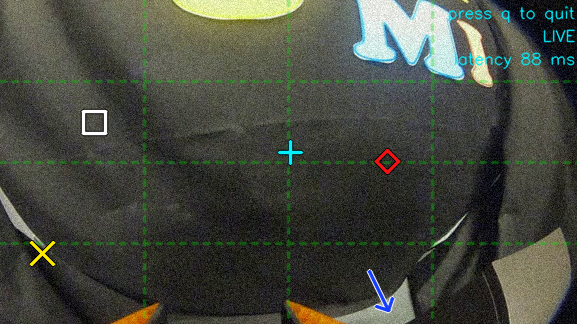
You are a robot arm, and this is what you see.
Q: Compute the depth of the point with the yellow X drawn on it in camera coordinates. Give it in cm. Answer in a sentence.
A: In camera coordinates, the point with the yellow X drawn on it has a depth of 34 cm.
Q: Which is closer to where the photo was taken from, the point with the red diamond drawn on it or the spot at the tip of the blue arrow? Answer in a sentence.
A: The point with the red diamond drawn on it and the spot at the tip of the blue arrow differ in depth, and the closer of them is the point with the red diamond drawn on it.
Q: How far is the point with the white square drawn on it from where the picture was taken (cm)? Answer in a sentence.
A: Along the camera's viewing axis, the point with the white square drawn on it is 37 cm out.
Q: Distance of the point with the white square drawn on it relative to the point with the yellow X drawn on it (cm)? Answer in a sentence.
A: In the real scene, the point with the yellow X drawn on it and the point with the white square drawn on it are separated by 42 cm, point to point.
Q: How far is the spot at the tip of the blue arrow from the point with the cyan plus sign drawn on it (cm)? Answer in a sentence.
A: Between the spot at the tip of the blue arrow and the point with the cyan plus sign drawn on it, the distance is 111 cm.
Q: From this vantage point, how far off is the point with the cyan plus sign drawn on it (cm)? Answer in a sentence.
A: The point with the cyan plus sign drawn on it has a depth from the camera of 57 cm.
